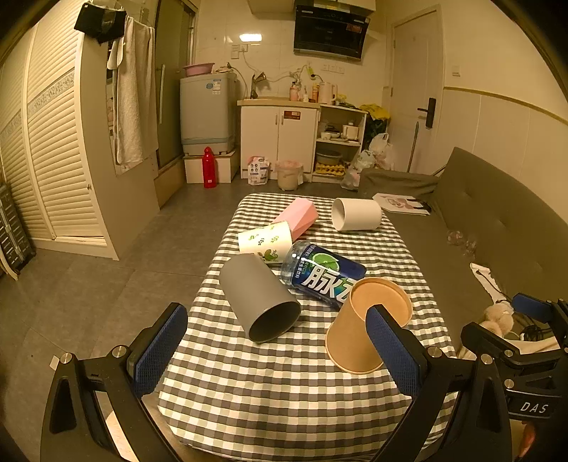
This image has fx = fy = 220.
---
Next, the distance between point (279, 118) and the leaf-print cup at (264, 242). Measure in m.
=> about 1.82 meters
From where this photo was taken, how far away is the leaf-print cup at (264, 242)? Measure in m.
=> about 0.33 meters
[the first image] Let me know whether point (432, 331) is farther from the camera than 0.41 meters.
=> no
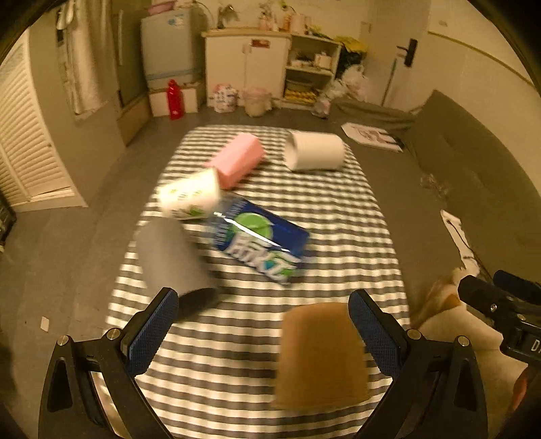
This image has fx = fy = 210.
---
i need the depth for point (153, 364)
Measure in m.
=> about 0.17 meters
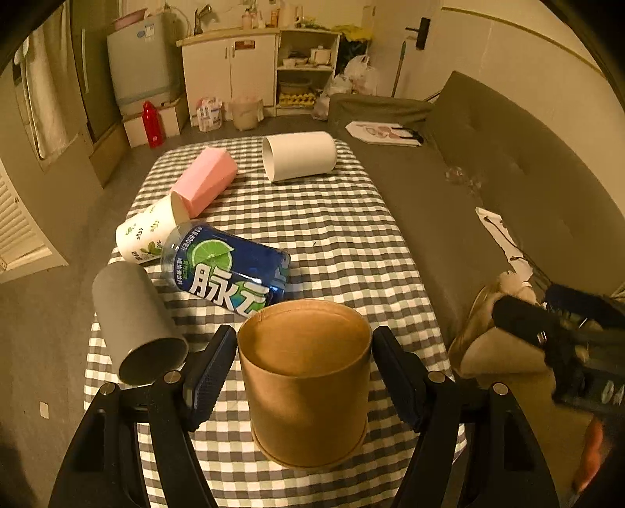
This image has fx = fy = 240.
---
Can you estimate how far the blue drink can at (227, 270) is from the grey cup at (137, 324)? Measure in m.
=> about 0.08 meters
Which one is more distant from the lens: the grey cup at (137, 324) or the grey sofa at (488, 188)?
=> the grey sofa
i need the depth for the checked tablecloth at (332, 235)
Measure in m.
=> about 0.29 meters
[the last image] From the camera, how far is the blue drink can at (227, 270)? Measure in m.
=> about 0.18 meters
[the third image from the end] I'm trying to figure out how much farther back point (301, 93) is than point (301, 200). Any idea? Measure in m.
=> about 1.29 meters
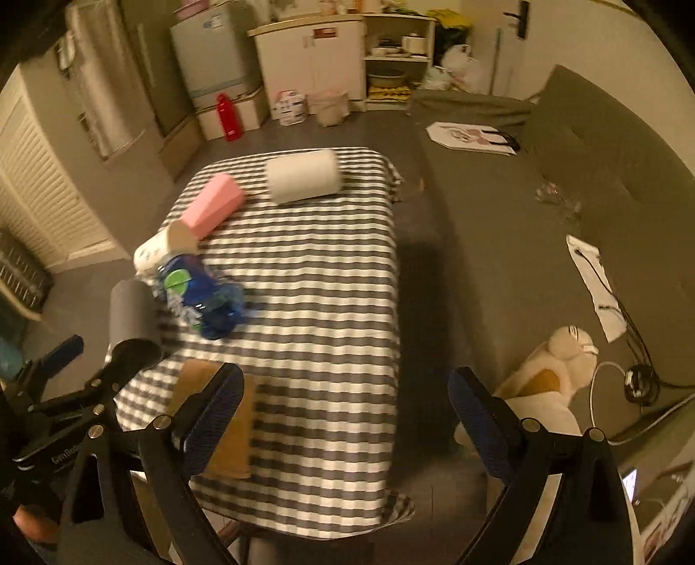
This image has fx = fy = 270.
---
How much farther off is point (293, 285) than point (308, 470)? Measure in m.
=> about 0.10 meters
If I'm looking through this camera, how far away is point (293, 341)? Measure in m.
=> about 0.27 meters
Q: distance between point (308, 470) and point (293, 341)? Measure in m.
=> about 0.13 meters
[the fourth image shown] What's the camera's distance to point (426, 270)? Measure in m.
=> about 0.91 meters
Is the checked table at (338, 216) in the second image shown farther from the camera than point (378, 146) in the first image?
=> no
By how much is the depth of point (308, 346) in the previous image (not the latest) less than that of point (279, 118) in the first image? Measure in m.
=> 1.65 meters
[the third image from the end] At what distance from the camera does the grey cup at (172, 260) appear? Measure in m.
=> about 0.18 meters
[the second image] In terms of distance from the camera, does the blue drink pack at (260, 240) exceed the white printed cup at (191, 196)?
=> no
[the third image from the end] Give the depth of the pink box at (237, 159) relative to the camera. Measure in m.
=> about 0.30 meters
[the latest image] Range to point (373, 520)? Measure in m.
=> about 0.17 meters
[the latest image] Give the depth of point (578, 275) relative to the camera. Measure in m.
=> about 0.51 meters
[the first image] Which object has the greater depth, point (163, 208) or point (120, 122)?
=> point (163, 208)
